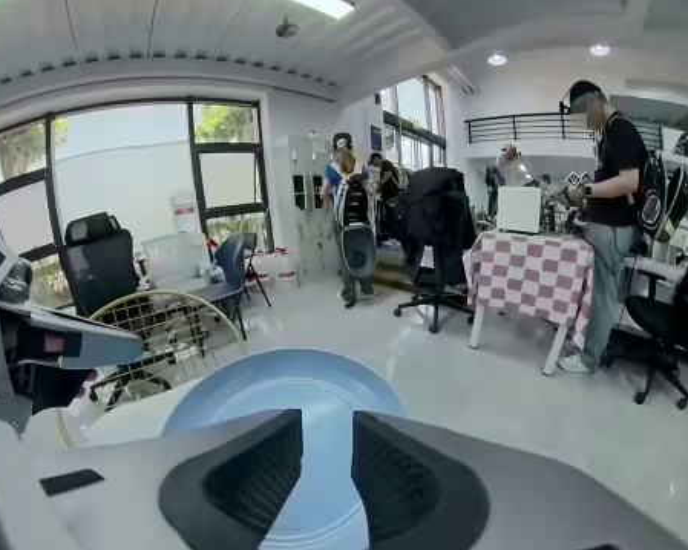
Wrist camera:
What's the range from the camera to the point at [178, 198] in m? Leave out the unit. 1.91
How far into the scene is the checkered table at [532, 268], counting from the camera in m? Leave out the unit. 1.06
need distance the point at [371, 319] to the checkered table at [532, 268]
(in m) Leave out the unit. 1.20
